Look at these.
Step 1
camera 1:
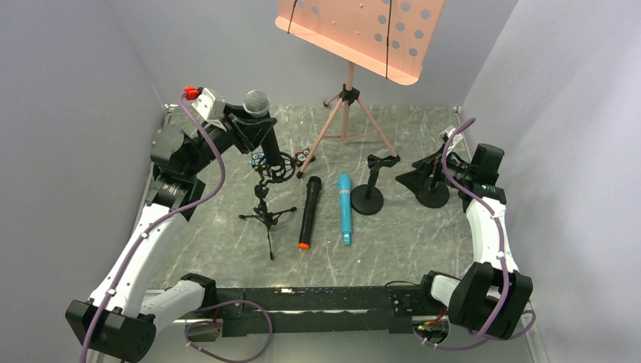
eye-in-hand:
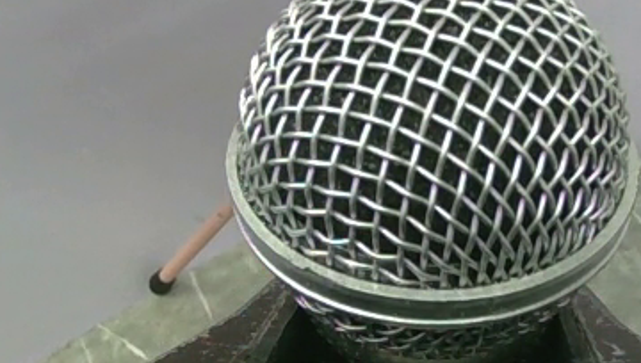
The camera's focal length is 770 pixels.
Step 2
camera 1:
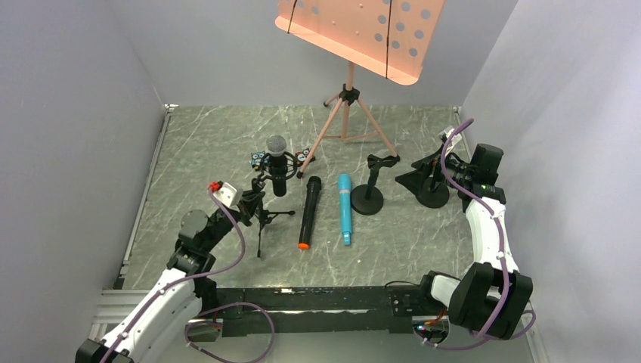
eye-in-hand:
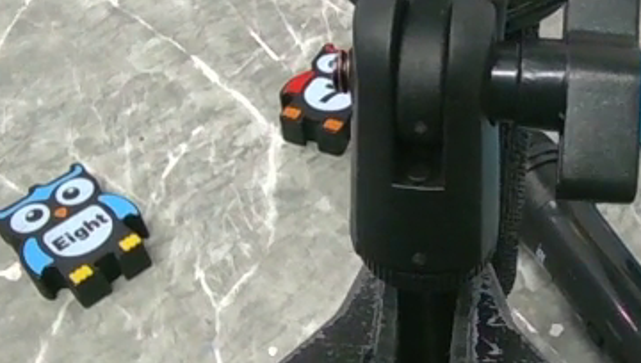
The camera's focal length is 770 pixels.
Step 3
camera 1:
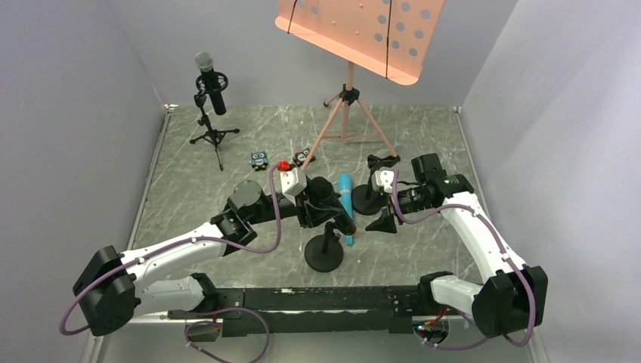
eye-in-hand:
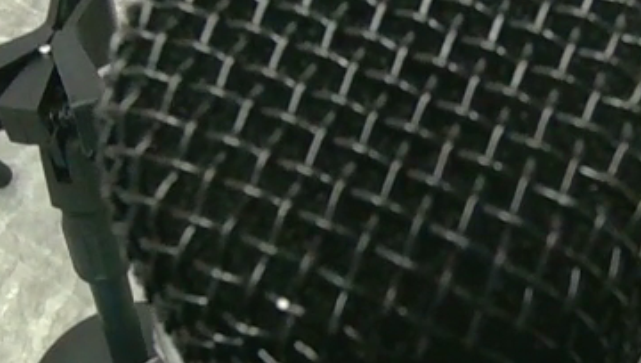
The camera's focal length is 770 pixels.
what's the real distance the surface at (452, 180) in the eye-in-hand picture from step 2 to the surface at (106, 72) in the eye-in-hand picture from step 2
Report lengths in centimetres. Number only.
43.4
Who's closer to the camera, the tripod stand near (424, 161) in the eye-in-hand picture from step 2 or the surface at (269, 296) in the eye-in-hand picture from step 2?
tripod stand near (424, 161) in the eye-in-hand picture from step 2
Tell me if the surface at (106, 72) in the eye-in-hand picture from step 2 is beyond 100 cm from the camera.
Nope
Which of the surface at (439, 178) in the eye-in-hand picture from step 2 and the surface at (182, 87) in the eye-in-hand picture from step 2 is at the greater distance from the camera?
surface at (182, 87) in the eye-in-hand picture from step 2
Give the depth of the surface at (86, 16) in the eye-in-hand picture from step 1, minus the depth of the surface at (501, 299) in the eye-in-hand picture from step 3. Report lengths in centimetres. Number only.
53.3
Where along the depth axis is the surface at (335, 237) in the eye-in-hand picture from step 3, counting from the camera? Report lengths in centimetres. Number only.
6.9
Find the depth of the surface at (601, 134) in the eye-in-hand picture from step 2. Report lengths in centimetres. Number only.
8.4
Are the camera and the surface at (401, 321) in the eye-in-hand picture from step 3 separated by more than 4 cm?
Yep
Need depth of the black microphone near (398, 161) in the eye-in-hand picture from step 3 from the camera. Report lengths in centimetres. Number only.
6.9
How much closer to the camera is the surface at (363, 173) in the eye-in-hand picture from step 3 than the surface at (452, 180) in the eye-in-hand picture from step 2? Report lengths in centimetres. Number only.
2.4
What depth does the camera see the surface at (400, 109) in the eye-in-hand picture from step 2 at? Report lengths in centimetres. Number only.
9.0
